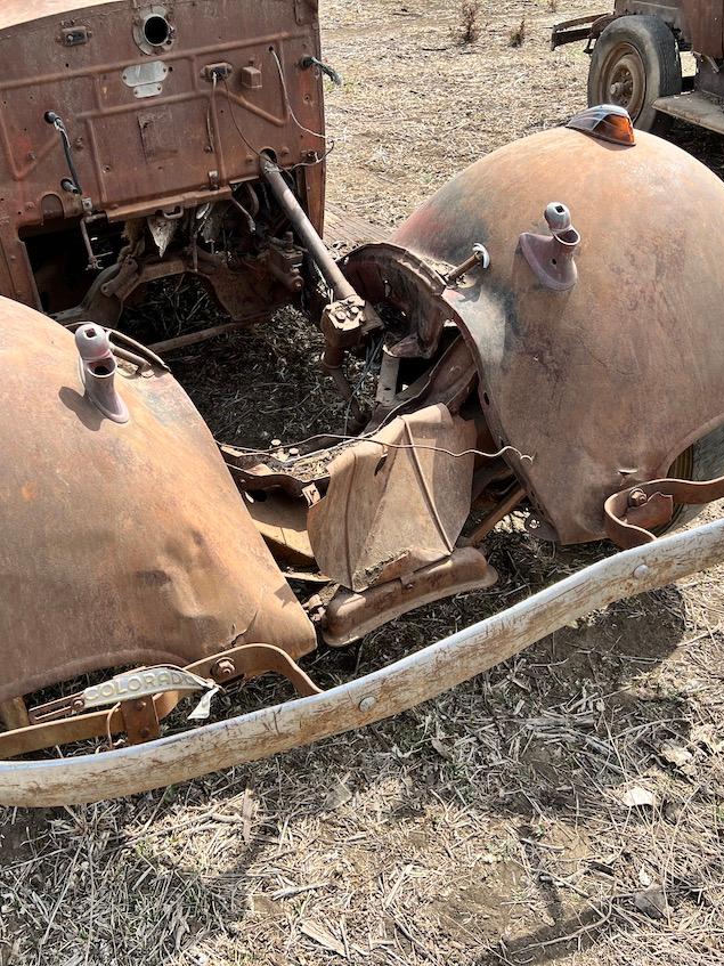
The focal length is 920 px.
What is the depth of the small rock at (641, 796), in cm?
243.9
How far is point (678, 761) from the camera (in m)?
2.53
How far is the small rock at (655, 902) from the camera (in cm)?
221.3
